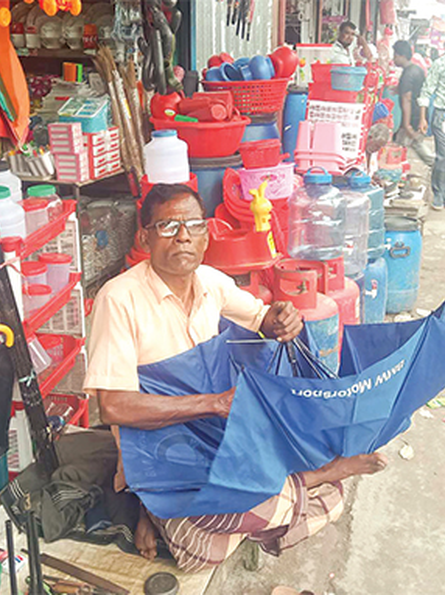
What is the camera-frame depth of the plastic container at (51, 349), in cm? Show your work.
Edge pixels: (36, 338), (63, 338)
Real size parallel to the image plane ≈ 14.0 cm
Size in pixels = 63 - 36 = 27 px
Focal length ≈ 680 px
Depth = focal length × real size / size in pixels = 680 × 14.0 / 27 = 352.6 cm
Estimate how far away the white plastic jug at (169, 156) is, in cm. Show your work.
Edge pixels: (167, 129), (167, 183)
Real size parallel to the image plane ≈ 32.6 cm
Size in pixels = 183 - 129 = 54 px
Depth = focal length × real size / size in pixels = 680 × 32.6 / 54 = 410.5 cm
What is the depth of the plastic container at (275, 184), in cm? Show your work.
Edge pixels: (240, 186), (295, 179)
Real size parallel to the image plane ≈ 36.2 cm
Size in pixels = √((295 - 240)² + (186 - 179)²) = 55 px
Depth = focal length × real size / size in pixels = 680 × 36.2 / 55 = 447.6 cm
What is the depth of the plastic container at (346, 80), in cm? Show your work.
Edge pixels: (330, 73), (367, 73)
Real size parallel to the image plane ≈ 29.2 cm
Size in pixels = 367 - 330 = 37 px
Depth = focal length × real size / size in pixels = 680 × 29.2 / 37 = 536.6 cm
